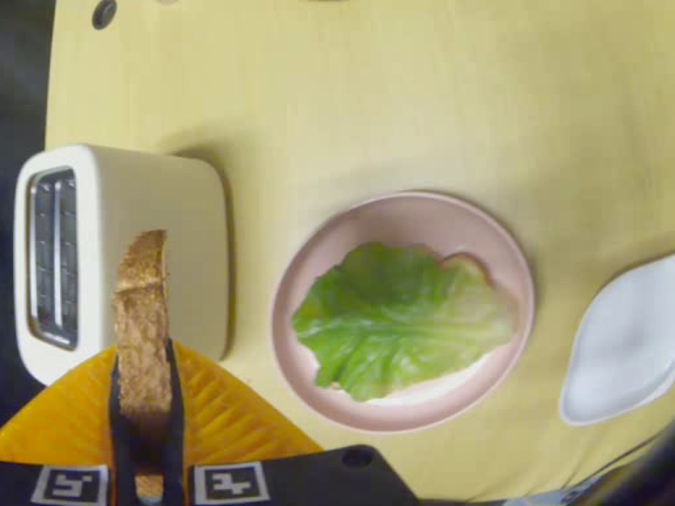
what depth is the leafy greens at pixel 400,319 at
Roughly is fine.
Answer: 32 centimetres
Estimate the distance between the camera and the pink plate at pixel 488,233. Roughly is fine.
Answer: 31 centimetres
How far does the spot at 172,122 lie from the point of view of this shot? Roughly is fine.
Answer: 42 centimetres
